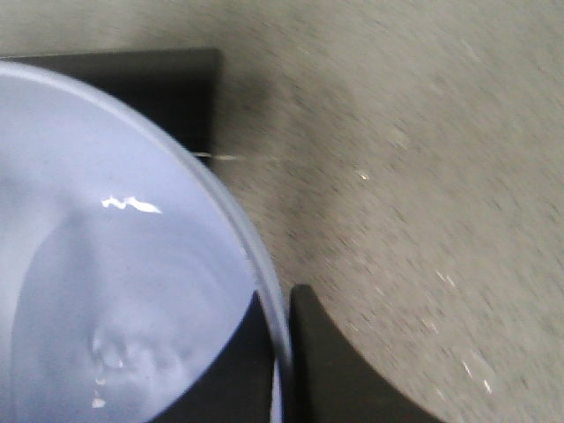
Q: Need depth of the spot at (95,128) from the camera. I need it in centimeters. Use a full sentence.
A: Seen from the camera, the spot at (95,128) lies at a depth of 15 cm.
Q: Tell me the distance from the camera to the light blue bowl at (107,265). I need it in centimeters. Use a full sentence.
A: Looking through the camera, the light blue bowl at (107,265) is about 17 cm away.
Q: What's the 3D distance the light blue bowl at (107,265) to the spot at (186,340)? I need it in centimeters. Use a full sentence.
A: A string stretched from the light blue bowl at (107,265) to the spot at (186,340) would measure 5 cm.
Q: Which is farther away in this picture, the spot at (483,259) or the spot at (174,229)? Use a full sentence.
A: Out of the spot at (483,259) and the spot at (174,229), the one further from the camera is the spot at (483,259).
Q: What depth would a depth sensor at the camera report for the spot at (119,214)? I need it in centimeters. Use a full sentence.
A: In camera coordinates, the spot at (119,214) has a depth of 17 cm.
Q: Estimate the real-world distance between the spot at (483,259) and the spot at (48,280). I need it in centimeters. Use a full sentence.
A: A string stretched from the spot at (483,259) to the spot at (48,280) would measure 26 cm.
